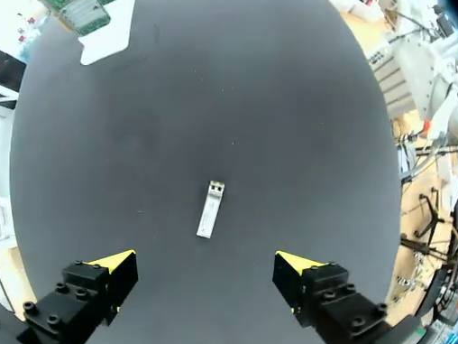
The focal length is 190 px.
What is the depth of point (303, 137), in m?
0.183
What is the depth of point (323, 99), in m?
0.180
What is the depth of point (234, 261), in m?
0.186
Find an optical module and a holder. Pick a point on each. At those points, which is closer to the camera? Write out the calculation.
Optical module: pixel (211, 209), depth ≈ 18.3 cm
Holder: pixel (107, 44), depth ≈ 20.4 cm
Compare the depths: 18.3 < 20.4
Closer to the camera: optical module
